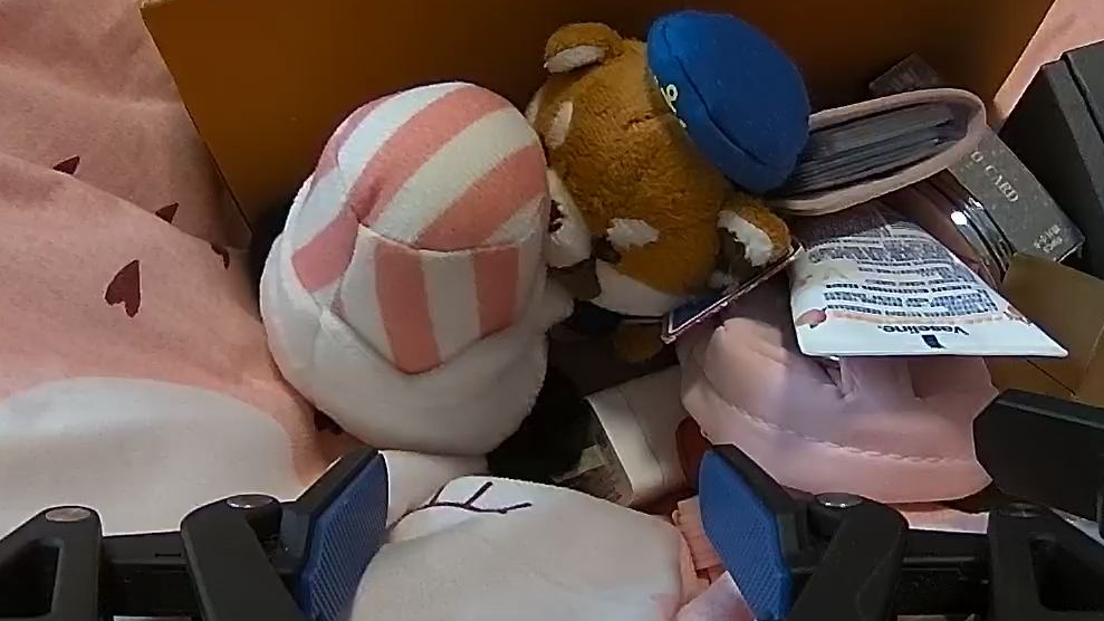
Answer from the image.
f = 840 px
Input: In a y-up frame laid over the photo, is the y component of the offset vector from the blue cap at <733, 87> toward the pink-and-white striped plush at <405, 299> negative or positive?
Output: Negative.
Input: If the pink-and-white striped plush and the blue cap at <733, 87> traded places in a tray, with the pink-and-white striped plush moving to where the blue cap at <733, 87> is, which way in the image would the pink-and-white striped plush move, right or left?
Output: Right.
